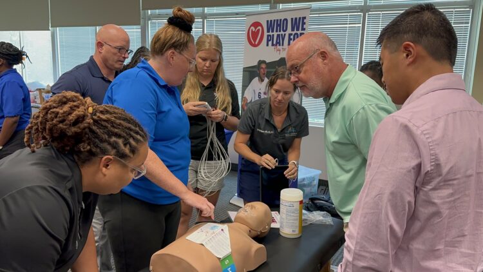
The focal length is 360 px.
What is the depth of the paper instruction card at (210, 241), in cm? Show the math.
Edge pixels: (185, 238), (229, 238)
Actual span ≈ 15.4 cm
Span in the image = 229 - 185 = 44 px
Depth = focal length · actual span / span in the image = 360 · 15.4 / 44 = 126.0 cm
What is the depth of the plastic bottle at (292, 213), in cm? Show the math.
Edge pixels: (291, 188), (290, 238)
Actual span ≈ 21.0 cm
Span in the image = √((291 - 290)² + (238 - 188)²) = 50 px
Depth = focal length · actual span / span in the image = 360 · 21.0 / 50 = 151.2 cm
